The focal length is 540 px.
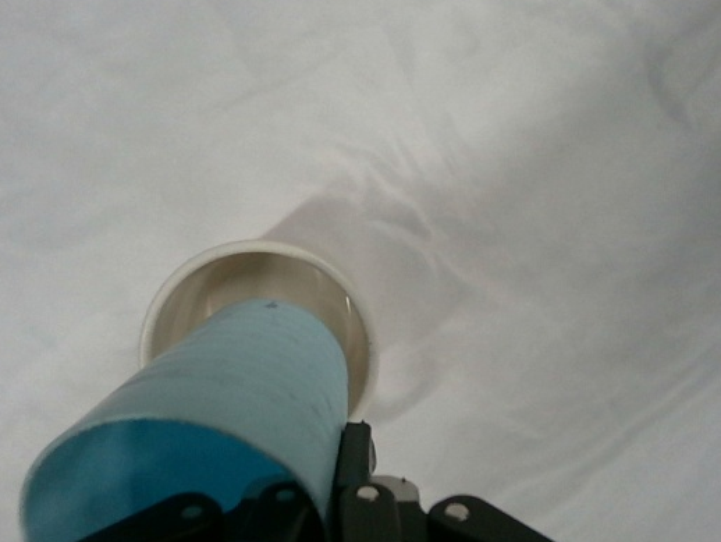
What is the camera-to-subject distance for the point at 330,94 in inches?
10.99

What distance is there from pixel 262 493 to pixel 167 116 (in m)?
0.223

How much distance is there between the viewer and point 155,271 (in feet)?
0.945

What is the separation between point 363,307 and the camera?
0.961 feet

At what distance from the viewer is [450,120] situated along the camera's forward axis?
284mm

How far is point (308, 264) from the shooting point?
0.289m

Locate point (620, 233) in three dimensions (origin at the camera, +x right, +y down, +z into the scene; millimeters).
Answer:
(144, -21, 296)

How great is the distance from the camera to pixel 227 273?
0.945ft

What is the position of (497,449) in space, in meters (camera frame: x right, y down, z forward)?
(0.079, 0.103, 0.308)

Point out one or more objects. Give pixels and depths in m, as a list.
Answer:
- white mug (348, 298): 0.294 m
- cloth (550, 145): 0.288 m
- blue cup (216, 403): 0.115 m

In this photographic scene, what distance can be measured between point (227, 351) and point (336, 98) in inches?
7.10

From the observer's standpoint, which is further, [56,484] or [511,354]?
[511,354]

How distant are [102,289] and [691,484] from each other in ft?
1.174

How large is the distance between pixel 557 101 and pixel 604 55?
0.114 ft

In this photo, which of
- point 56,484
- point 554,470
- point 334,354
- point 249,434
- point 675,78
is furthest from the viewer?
point 554,470

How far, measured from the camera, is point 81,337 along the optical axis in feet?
0.957

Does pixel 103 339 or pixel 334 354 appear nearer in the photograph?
pixel 334 354

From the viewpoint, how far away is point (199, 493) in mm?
109
